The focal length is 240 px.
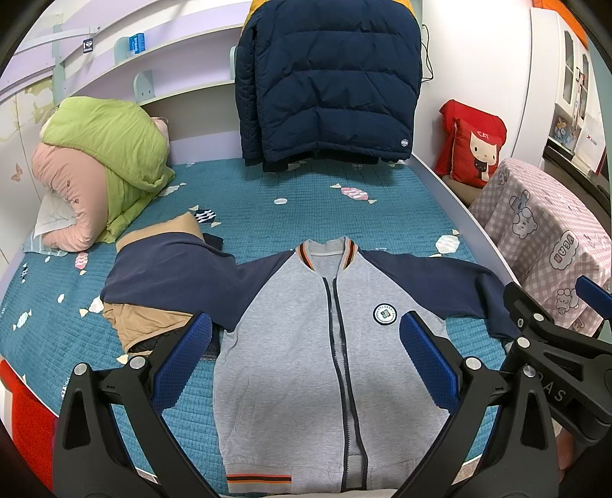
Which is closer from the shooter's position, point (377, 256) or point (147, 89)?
point (377, 256)

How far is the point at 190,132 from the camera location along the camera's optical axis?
36.83 inches

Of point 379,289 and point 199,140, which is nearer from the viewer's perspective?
point 379,289

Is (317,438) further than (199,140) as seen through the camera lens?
No

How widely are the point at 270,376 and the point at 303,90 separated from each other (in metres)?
0.718

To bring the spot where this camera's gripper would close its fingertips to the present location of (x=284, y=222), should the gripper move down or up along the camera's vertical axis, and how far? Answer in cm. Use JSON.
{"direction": "up", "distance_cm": 10.3}

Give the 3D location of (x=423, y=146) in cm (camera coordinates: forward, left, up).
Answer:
(105.0, -61.7, 52.7)

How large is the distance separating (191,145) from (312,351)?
1.069 meters

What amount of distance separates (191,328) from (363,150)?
72.1cm

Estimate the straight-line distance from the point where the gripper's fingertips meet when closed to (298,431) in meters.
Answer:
0.287

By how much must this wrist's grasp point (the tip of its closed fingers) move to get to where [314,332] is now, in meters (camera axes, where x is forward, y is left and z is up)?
(0.288, -0.016, -0.127)

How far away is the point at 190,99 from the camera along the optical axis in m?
0.822

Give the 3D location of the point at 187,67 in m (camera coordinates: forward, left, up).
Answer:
(0.701, 0.521, 0.779)

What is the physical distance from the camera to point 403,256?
557mm

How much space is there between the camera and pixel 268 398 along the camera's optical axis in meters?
0.321

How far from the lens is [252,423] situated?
284 millimetres

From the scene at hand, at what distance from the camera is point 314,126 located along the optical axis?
2.223 feet

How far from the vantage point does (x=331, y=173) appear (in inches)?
34.71

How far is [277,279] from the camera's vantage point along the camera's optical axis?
51.0 centimetres

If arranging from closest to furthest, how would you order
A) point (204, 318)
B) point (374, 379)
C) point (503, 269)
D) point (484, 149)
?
point (204, 318) < point (374, 379) < point (503, 269) < point (484, 149)

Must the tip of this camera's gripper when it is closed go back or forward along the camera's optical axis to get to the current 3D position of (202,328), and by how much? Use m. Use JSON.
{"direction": "back", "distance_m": 0.031}

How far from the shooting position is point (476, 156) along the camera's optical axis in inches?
32.67

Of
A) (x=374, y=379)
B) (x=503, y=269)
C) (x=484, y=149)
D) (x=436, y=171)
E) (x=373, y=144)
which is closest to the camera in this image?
(x=374, y=379)

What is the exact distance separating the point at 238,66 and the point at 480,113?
45.25 inches

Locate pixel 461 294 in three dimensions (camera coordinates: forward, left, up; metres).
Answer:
(0.450, -0.358, -0.112)

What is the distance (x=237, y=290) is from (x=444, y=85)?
1234mm

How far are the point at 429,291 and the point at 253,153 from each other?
0.661 m
